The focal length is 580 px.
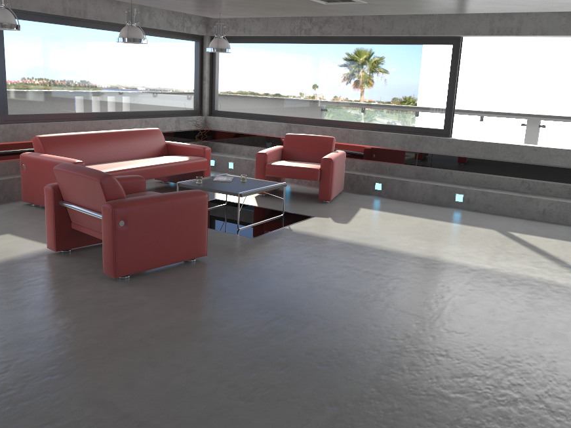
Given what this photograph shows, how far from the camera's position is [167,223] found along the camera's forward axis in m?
5.09

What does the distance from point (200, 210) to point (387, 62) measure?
17.2 ft

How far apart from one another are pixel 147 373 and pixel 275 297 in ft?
4.97

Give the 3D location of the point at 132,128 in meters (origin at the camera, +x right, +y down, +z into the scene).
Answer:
(-2.54, -1.43, 9.64)

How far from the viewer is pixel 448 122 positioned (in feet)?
29.4

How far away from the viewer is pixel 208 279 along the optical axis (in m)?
5.01

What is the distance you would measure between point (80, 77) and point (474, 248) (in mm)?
6198

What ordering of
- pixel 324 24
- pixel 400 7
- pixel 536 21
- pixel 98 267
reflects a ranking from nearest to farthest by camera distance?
1. pixel 98 267
2. pixel 400 7
3. pixel 536 21
4. pixel 324 24

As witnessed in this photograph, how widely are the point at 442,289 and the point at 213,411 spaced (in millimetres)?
2707

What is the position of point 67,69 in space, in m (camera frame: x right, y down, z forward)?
(-3.22, -2.14, 8.56)

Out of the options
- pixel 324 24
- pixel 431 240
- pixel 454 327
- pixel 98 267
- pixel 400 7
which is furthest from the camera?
pixel 324 24

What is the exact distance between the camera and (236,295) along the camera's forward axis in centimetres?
467

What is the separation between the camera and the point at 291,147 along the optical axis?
918 cm

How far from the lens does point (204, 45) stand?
10945 mm

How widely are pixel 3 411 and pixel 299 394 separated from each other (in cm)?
154

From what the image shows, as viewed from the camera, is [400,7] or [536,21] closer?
[400,7]

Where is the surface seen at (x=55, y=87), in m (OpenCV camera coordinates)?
(-3.35, -1.84, 8.42)

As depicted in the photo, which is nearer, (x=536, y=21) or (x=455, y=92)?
(x=536, y=21)

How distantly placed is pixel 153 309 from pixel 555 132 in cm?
858

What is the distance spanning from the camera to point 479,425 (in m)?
3.04

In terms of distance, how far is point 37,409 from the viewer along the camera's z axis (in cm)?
297

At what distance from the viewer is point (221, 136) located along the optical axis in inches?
436

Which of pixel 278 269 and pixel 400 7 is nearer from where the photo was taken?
pixel 278 269
